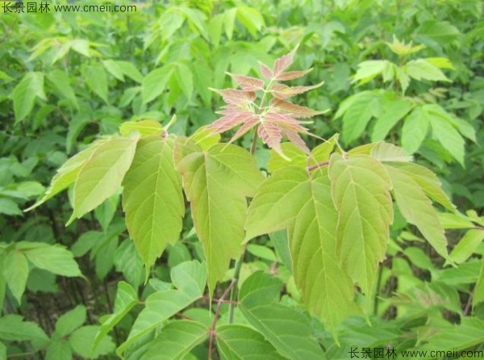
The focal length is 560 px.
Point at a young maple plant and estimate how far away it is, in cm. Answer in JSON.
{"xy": [279, 199], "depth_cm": 29.5}
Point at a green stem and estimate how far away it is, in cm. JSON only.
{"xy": [241, 259], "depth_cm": 35.1}
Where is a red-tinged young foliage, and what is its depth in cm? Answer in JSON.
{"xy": [267, 106], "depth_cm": 32.0}
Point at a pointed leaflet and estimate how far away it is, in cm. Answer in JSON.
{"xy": [306, 236], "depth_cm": 29.2}
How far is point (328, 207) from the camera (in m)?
0.294
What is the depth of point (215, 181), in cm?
29.8
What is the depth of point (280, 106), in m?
0.316
